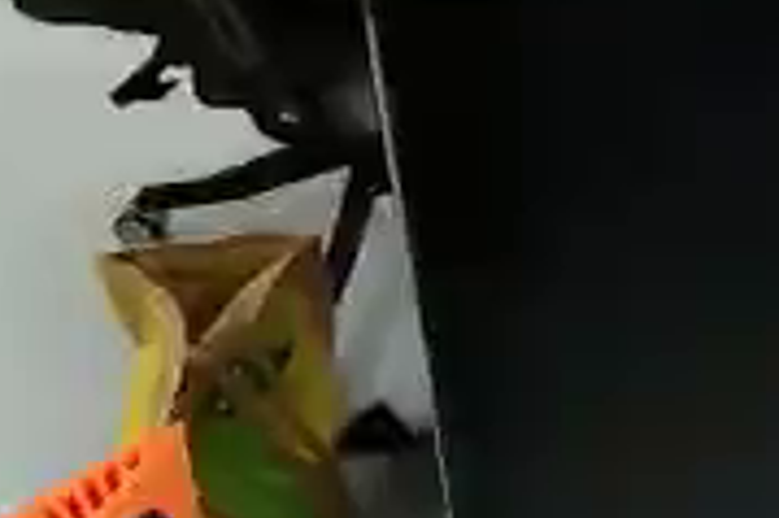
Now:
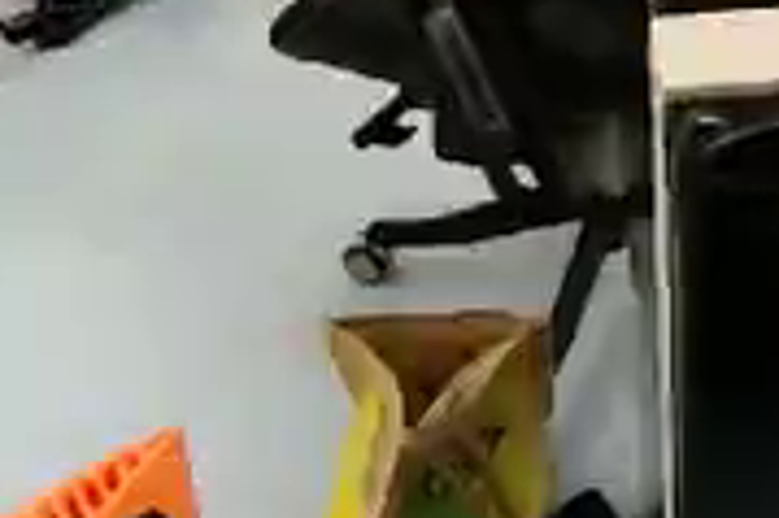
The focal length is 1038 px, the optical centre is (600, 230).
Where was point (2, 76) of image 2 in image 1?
out of view
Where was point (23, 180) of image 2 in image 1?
out of view
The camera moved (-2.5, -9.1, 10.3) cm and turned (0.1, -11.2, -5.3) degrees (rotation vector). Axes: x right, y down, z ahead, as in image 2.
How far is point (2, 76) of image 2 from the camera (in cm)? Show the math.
In image 1: out of view, so can't triangulate
Depth ≈ 197.3 cm
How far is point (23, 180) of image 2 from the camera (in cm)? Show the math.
In image 1: out of view, so can't triangulate
Depth ≈ 170.0 cm
